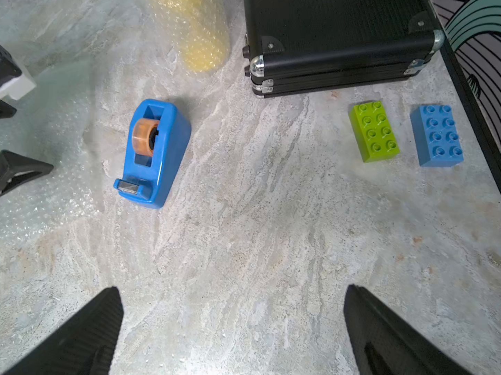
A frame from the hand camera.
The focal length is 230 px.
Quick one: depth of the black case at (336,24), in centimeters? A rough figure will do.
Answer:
Around 27 cm
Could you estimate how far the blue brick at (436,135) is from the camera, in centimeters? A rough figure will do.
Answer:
Around 26 cm
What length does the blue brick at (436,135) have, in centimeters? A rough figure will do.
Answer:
Around 7 cm
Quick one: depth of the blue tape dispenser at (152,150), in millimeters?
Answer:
Around 274 mm
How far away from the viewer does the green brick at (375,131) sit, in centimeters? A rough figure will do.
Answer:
Around 27 cm
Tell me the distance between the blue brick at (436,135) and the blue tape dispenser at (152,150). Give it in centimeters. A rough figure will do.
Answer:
Around 32 cm
